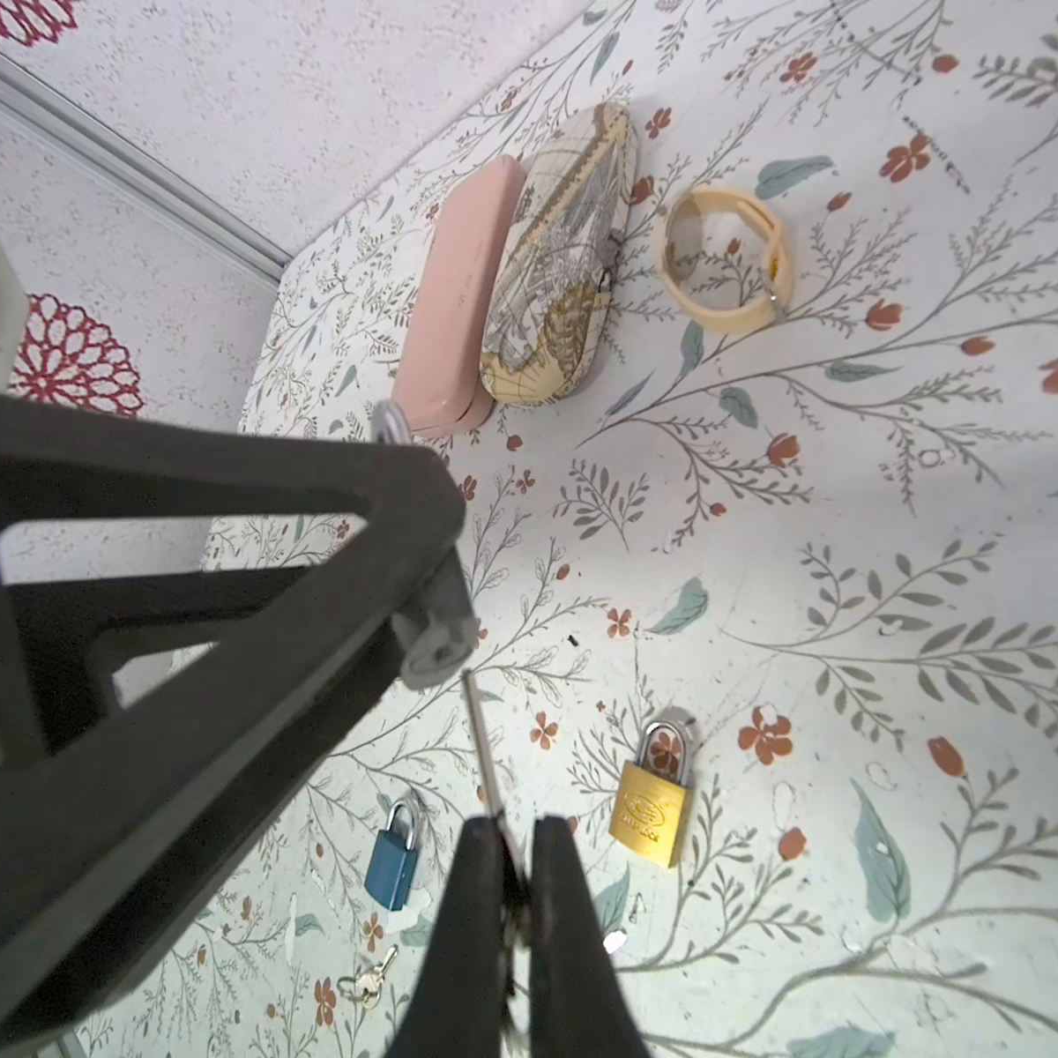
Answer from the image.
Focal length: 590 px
Q: Can you estimate how wide the patterned case at pixel <550, 302> actually is? Tell me briefly.
A: About 59 mm, judging by the image.
Q: How do the patterned case at pixel <550, 302> and the pink case at pixel <444, 402> compare, which is closer to the camera? Answer in a sentence.
A: It looks like the patterned case is nearer.
Q: Report the longest visible dimension of the patterned case at pixel <550, 302>. Tell me briefly.
A: About 157 mm.
Q: What's the depth of the blue padlock at pixel <391, 872> in this frame? Tell me briefly.
A: Estimated at 274 mm.
Q: Give me the range from the camera to the brass padlock at pixel <650, 799>. Tell me briefly.
A: Around 200 mm.
